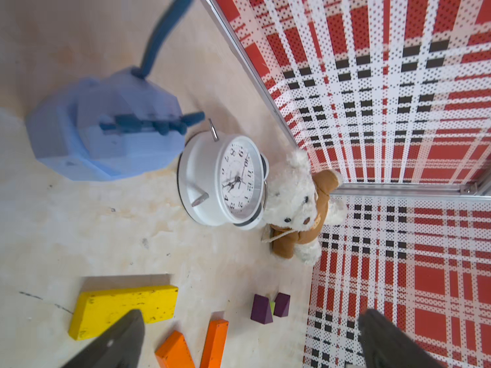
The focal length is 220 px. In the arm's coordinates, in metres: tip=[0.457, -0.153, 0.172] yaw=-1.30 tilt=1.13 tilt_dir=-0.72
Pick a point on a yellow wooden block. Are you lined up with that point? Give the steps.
Yellow wooden block: at (101, 307)
Where the gripper would land if lowered straight down: (76, 272)
Offset right in the picture: about 0.012 m
Offset up in the picture: about -0.026 m
Picture right, in the arm's axes = (cos(yaw), sin(yaw)) = (cos(-1.30), sin(-1.30)) = (0.267, -0.964)
Picture up, in the arm's axes = (-sin(yaw), cos(yaw)) = (0.964, 0.267)
Move = offset right * picture right + offset up * picture up = 0.012 * (0.267, -0.964) + (-0.026) * (0.964, 0.267) = (-0.022, -0.019) m
Goal = tip + move = (0.457, -0.153) + (-0.022, -0.019) = (0.435, -0.172) m
Distance to move = sqrt((-0.022)^2 + (-0.019)^2) = 0.029 m
Lined up (within 0.02 m)? 0.029 >= 0.02, so no
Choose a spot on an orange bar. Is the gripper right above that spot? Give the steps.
Orange bar: at (174, 358)
Where the gripper would land if lowered straight down: (76, 272)
Offset right in the picture: about 0.091 m
Offset up in the picture: about -0.105 m
Picture right, in the arm's axes = (cos(yaw), sin(yaw)) = (cos(-1.30), sin(-1.30)) = (0.267, -0.964)
Picture up, in the arm's axes = (-sin(yaw), cos(yaw)) = (0.964, 0.267)
Move = offset right * picture right + offset up * picture up = 0.091 * (0.267, -0.964) + (-0.105) * (0.964, 0.267) = (-0.077, -0.116) m
Goal = tip + move = (0.457, -0.153) + (-0.077, -0.116) = (0.380, -0.269) m
Distance to move = sqrt((-0.077)^2 + (-0.116)^2) = 0.139 m
Lined up (within 0.02 m)? 0.139 >= 0.02, so no
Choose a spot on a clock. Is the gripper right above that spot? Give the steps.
Clock: at (222, 165)
Where the gripper would land if lowered straight down: (76, 272)
Offset right in the picture: about 0.117 m
Offset up in the picture: about 0.091 m
Picture right, in the arm's axes = (cos(yaw), sin(yaw)) = (cos(-1.30), sin(-1.30)) = (0.267, -0.964)
Picture up, in the arm's axes = (-sin(yaw), cos(yaw)) = (0.964, 0.267)
Move = offset right * picture right + offset up * picture up = 0.117 * (0.267, -0.964) + 0.091 * (0.964, 0.267) = (0.119, -0.088) m
Goal = tip + move = (0.457, -0.153) + (0.119, -0.088) = (0.576, -0.241) m
Distance to move = sqrt(0.119^2 + (-0.088)^2) = 0.148 m
Lined up (within 0.02 m)? 0.148 >= 0.02, so no
